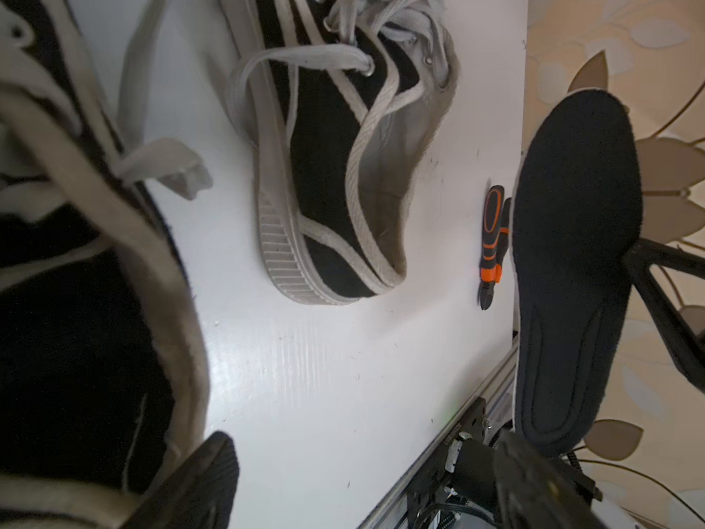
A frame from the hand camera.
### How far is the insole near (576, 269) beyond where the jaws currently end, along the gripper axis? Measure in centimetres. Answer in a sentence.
The remaining forward travel before the fingers are even with the insole near (576, 269) is 13.4 centimeters.

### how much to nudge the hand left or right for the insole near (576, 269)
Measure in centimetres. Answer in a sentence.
The left/right gap between the gripper fingers and the insole near (576, 269) measures 13.9 centimeters to the right.

